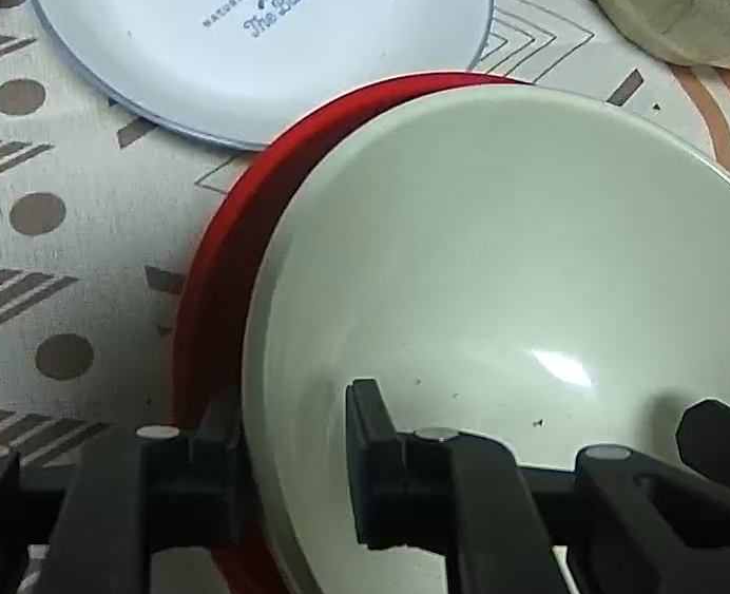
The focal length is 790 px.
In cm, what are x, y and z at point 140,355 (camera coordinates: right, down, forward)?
(-6.8, 1.9, 23.4)

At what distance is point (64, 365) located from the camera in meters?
0.225

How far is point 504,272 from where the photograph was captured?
19.9 centimetres

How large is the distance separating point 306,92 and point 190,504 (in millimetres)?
200

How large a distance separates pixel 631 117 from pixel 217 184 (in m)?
0.138

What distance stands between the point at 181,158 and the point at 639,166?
0.148 m

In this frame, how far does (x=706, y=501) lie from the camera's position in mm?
89

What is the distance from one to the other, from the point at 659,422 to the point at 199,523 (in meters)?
0.144

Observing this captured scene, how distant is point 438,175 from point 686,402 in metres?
0.094

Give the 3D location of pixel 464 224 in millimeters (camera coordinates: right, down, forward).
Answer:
(24, -17, 188)

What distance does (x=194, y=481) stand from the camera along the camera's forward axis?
4.07 inches

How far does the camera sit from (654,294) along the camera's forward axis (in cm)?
19.8

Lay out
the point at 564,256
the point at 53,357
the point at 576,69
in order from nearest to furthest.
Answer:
the point at 564,256, the point at 53,357, the point at 576,69

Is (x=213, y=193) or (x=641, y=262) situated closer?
(x=641, y=262)

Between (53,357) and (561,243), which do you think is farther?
(53,357)

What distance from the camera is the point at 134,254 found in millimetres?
240

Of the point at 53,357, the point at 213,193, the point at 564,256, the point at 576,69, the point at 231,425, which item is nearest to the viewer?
the point at 231,425

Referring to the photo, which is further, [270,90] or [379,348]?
[270,90]

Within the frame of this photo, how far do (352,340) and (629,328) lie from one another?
0.253ft

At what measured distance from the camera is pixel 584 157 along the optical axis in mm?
183

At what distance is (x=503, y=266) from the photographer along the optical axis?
0.650 feet

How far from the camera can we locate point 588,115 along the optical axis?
17.6 cm

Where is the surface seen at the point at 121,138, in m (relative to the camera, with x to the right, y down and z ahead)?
(-0.081, -0.052, 0.249)
